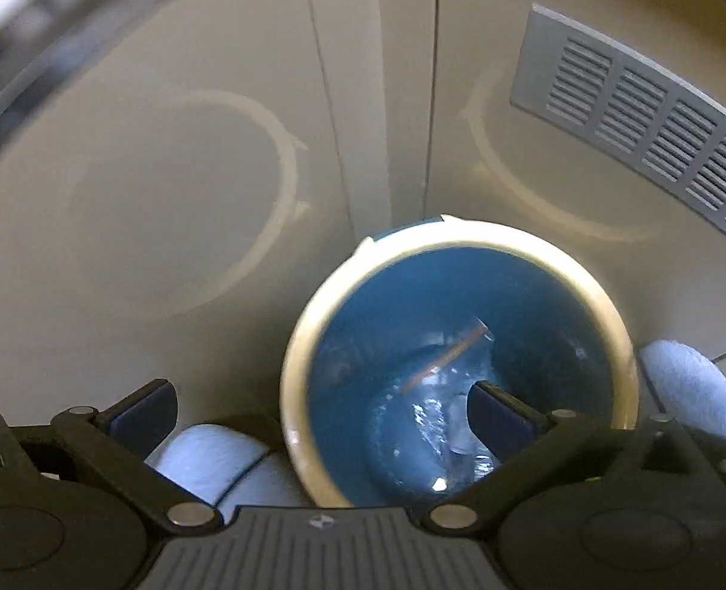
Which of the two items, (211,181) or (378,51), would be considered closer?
(211,181)

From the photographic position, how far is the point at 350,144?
350 millimetres

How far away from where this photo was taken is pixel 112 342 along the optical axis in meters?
0.219

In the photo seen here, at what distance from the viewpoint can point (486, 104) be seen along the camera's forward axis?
0.300 meters

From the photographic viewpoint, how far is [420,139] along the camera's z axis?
379mm

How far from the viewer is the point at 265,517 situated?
6.0 centimetres

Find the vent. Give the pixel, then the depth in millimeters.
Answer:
(660, 128), 220 millimeters

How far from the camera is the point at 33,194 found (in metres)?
0.134

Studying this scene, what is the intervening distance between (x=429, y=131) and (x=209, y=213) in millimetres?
211

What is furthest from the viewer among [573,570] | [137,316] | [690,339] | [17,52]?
[690,339]

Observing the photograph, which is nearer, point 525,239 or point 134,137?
point 134,137

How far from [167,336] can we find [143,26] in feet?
0.615

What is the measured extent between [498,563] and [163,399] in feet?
0.374

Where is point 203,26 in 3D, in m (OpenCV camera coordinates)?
(-0.068, -0.118, 0.164)

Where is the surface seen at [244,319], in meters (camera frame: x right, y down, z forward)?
(-0.094, 0.020, 0.346)

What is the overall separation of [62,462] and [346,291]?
0.299 m

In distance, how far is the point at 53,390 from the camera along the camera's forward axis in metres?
0.189

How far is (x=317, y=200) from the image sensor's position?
1.164 ft
